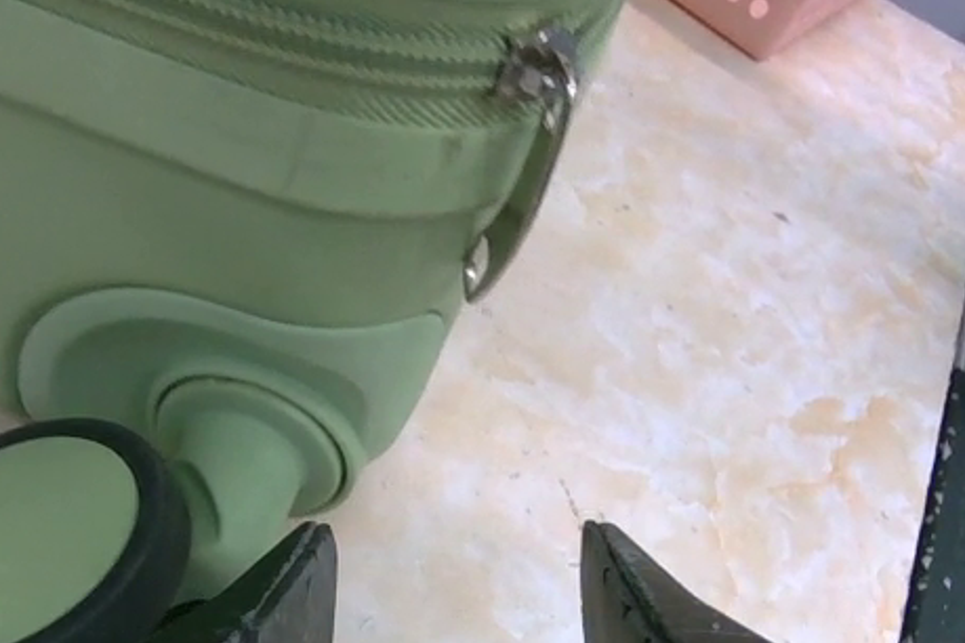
Which way, and how far, should the hand shift sideways to be centered on the caster? Roughly is fine. 71 mm left.
Checking: how far is the caster from my camera right now? Roughly is fine. 147 mm.
